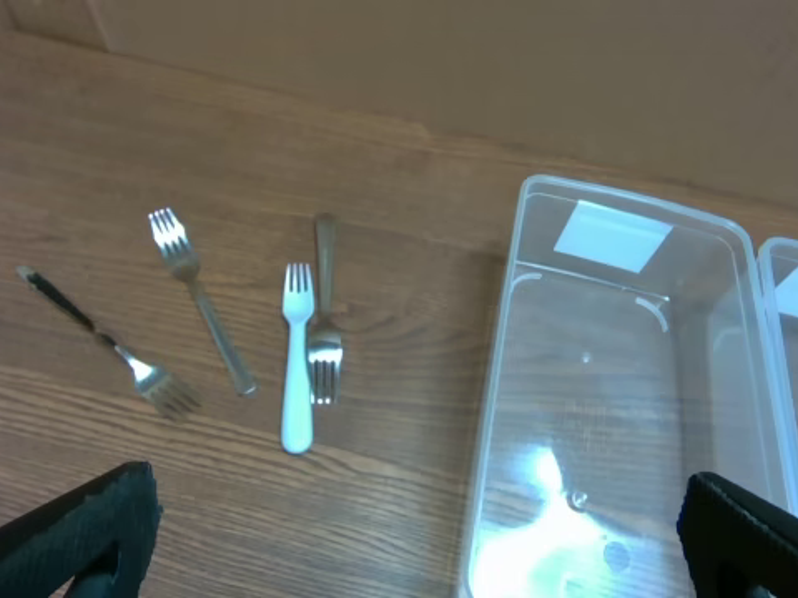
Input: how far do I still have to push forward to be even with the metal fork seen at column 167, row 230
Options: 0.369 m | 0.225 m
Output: 0.369 m
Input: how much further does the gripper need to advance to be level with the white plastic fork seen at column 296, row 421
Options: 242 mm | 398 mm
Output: 242 mm
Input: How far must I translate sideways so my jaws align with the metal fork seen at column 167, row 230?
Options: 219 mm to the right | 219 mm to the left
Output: 219 mm to the left
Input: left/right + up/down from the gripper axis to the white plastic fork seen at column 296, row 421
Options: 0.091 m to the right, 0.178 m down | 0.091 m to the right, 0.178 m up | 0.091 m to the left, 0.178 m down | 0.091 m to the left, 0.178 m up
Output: 0.091 m to the left, 0.178 m down
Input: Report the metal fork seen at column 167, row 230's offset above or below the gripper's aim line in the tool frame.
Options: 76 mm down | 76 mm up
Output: 76 mm down
